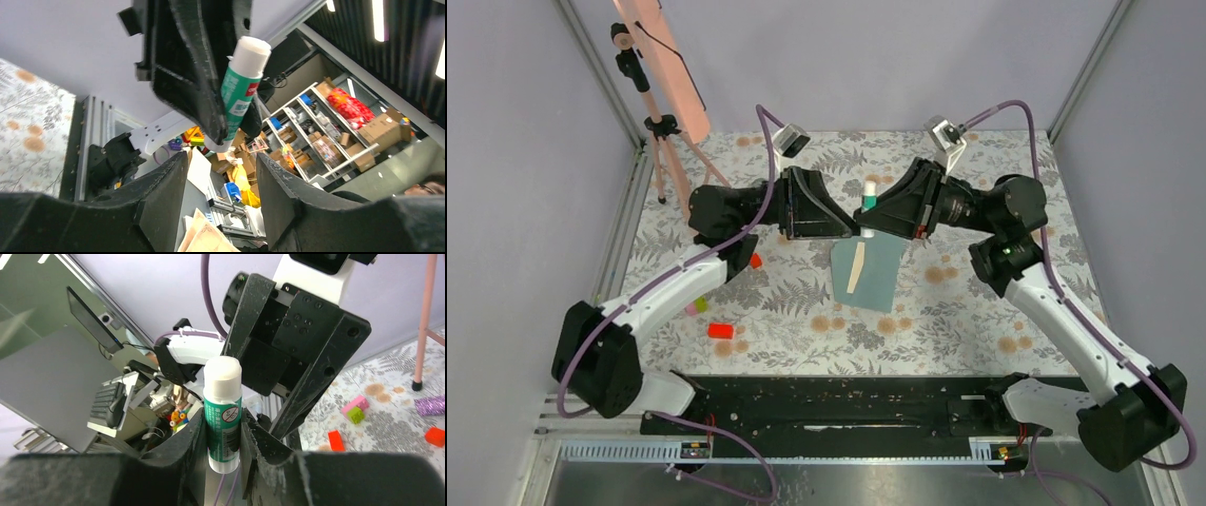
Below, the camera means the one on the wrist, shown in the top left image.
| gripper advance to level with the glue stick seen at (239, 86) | 1.6 centimeters. |
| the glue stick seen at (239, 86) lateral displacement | 1.1 centimeters right. |
